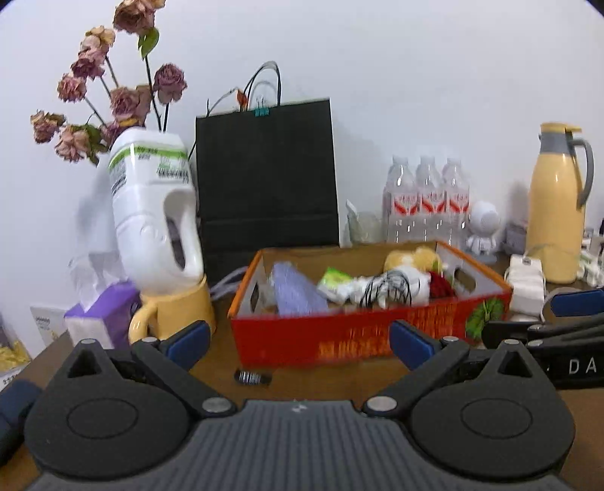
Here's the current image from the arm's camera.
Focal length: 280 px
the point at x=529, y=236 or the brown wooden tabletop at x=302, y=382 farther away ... the point at x=529, y=236
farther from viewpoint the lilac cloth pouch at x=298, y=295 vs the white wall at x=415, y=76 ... the white wall
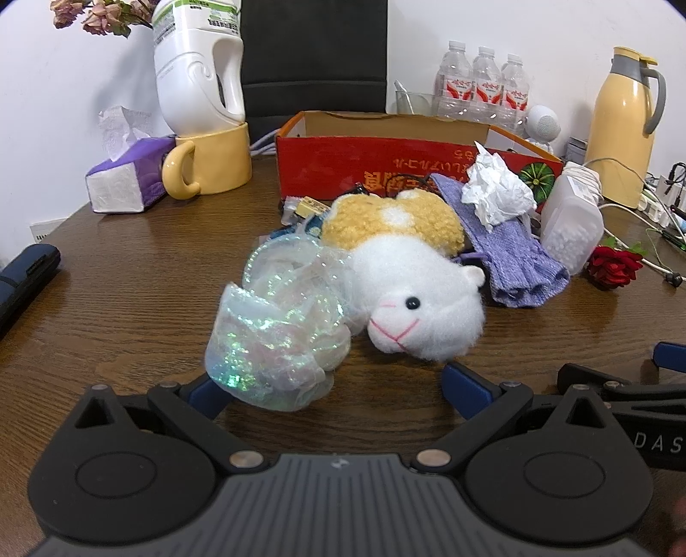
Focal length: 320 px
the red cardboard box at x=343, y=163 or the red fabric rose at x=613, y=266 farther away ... the red cardboard box
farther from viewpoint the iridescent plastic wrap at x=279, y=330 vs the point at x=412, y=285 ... the point at x=412, y=285
